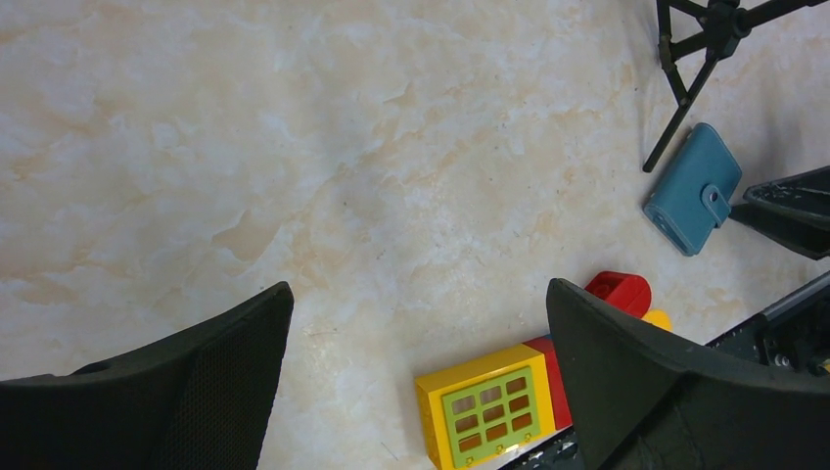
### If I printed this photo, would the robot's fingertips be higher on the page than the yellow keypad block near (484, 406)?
yes

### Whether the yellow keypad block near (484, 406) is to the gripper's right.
yes

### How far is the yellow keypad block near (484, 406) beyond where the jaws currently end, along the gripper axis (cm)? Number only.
2.0

